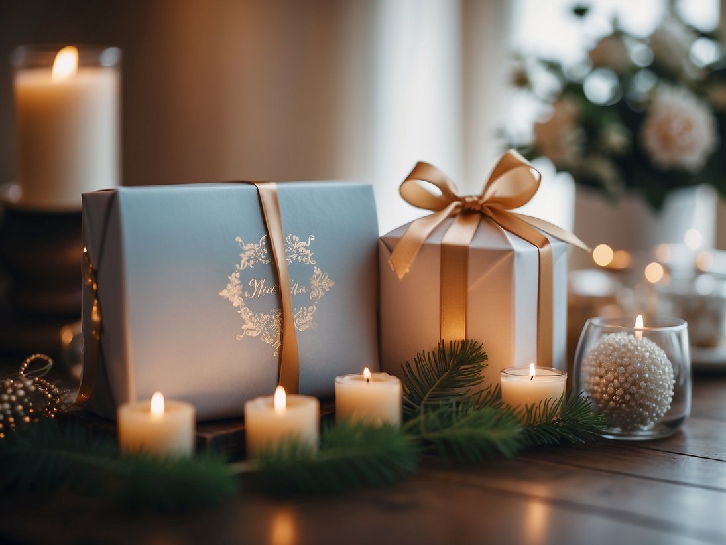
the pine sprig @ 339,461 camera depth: 0.691 meters
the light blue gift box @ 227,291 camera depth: 0.766 meters
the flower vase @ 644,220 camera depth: 1.218 meters
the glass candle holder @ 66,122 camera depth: 0.995 meters
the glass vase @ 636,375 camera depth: 0.774 meters
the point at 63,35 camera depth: 1.346 meters
